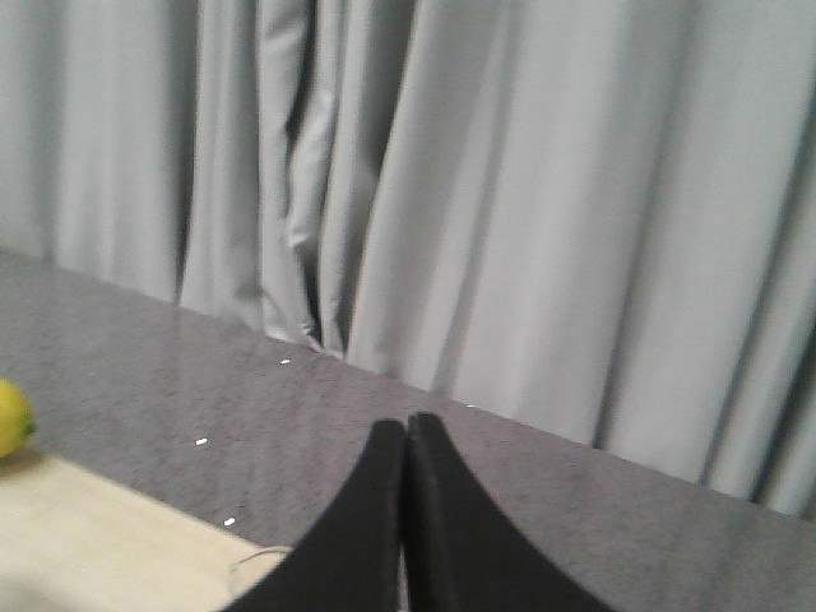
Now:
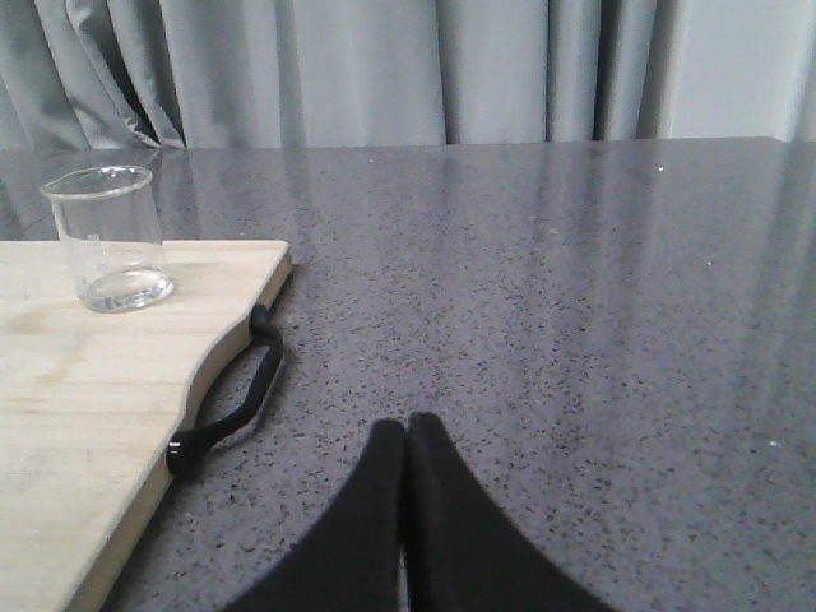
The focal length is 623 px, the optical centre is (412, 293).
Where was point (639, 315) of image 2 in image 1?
out of view
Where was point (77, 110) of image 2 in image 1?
[264, 299]
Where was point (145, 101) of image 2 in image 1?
[324, 316]
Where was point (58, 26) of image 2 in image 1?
[273, 240]
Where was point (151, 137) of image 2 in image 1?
[317, 342]
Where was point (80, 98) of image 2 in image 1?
[270, 294]
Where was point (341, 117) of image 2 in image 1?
[495, 382]
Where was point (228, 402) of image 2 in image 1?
out of view
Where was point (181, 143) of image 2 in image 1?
[342, 357]
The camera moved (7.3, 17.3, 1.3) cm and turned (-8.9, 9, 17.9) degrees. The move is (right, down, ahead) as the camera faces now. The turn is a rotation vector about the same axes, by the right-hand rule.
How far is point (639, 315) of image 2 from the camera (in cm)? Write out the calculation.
Match in image 1: out of view, so can't triangulate
Depth ~ 33.0 cm
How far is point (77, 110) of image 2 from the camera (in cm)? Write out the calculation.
Match in image 1: (264, 299)
Lens distortion: small
With the camera's turn undone = (264, 299) rotated by (8.9, -9, -17.9) degrees = (150, 265)
Parallax in y = 265 - 110 = 155 px
Pixels from centre = 265 - 293 = -28 px
Depth = (focal length * move down - pixels from centre * move ahead) / parallax = (623 * 17.3 - (-28) * 1.3) / 155 = (10777.9 - (-36.4)) / 155 = 10814.3 / 155 = 69.8 cm
